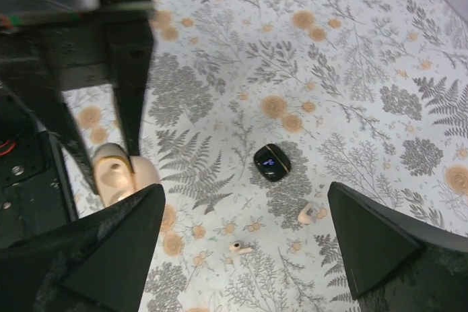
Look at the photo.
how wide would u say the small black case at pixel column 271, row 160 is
4.4 centimeters
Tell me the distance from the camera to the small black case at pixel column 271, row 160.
41.3 centimeters
